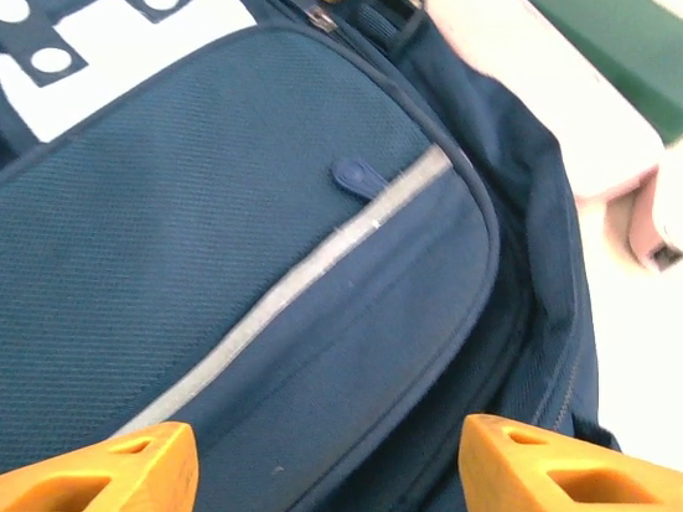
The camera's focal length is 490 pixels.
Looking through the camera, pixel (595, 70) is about 11.3 in away.
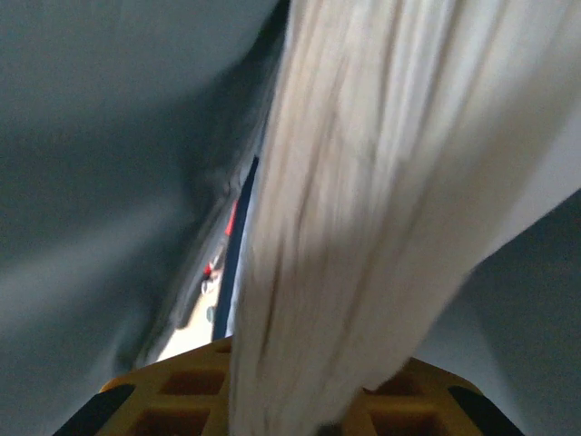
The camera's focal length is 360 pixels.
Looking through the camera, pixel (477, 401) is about 2.3 in away.
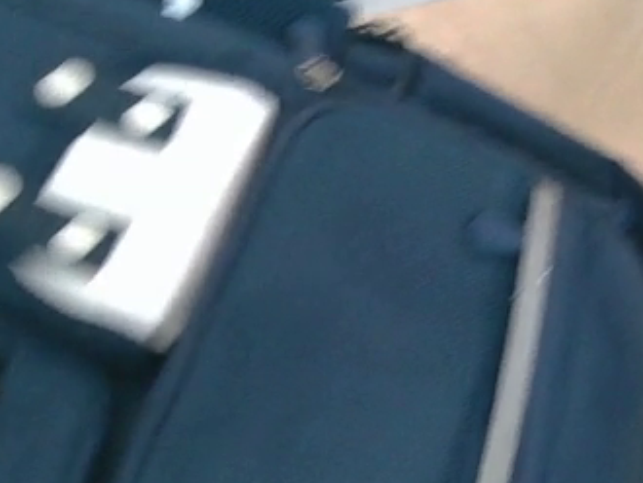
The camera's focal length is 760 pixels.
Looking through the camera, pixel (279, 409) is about 9.7 in away.
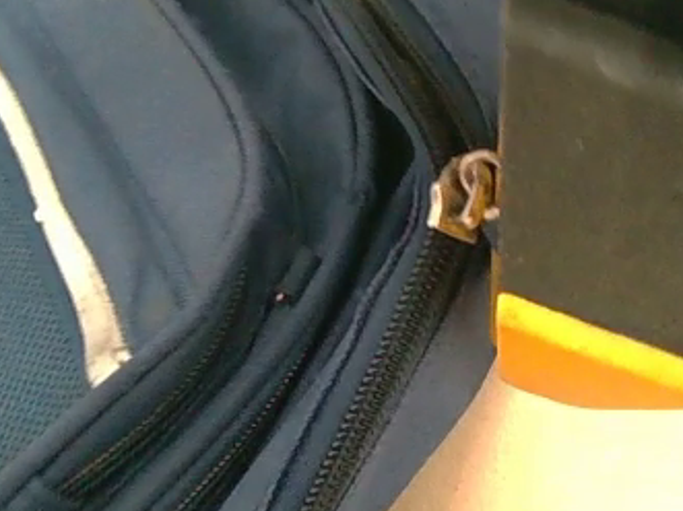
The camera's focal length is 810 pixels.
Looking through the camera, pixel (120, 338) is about 6.3 in away.
